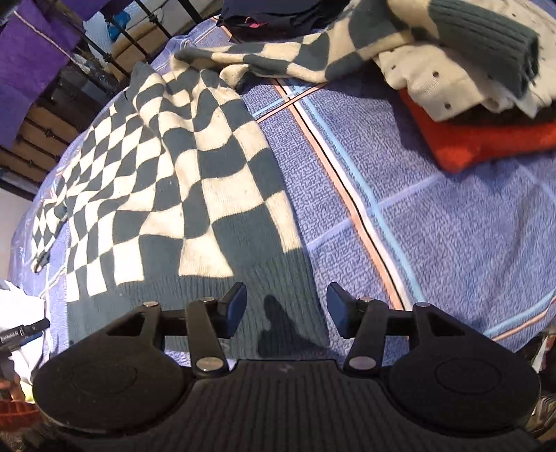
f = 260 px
If I'm looking through this camera, how far away is pixel [242, 337]? Give it in metres. Return JSON.
=> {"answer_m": 0.193}
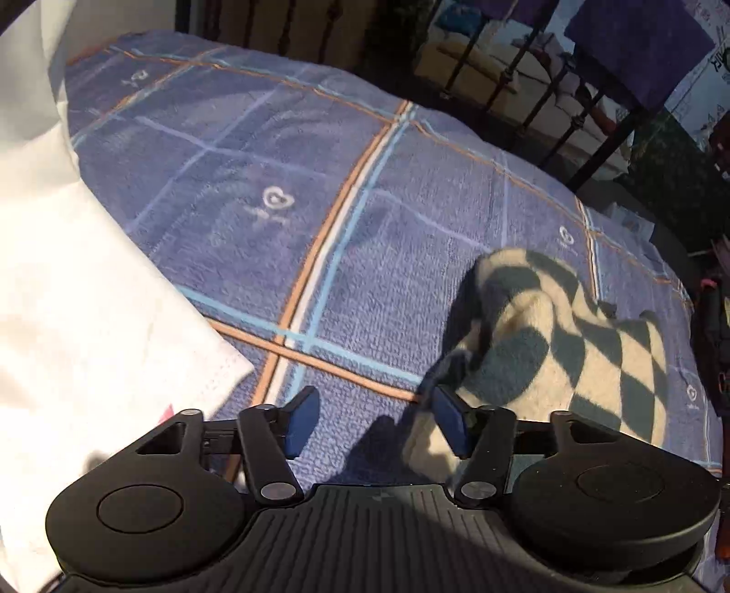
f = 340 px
If I'm looking through this camera, how far away is pixel [248, 368]? Give it in metres. Return JSON.
=> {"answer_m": 0.186}
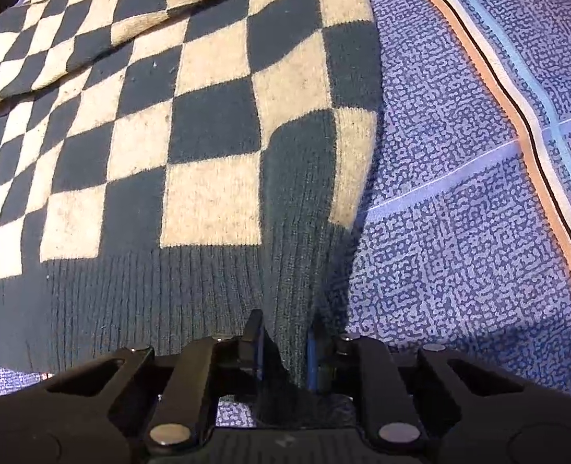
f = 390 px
If I'm looking through this camera, how far away is pixel [402, 307]? Give it in metres. Return JSON.
=> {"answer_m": 0.147}
